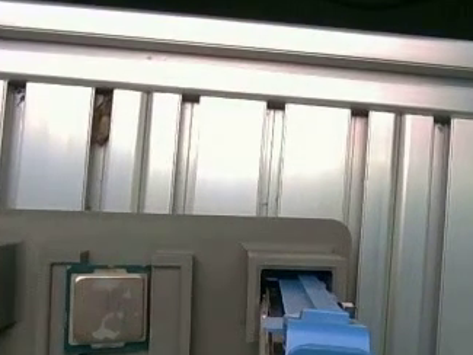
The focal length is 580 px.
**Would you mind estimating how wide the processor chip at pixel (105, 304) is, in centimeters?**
3.2 centimeters

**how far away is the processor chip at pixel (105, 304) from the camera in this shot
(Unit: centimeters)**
24.4 centimeters

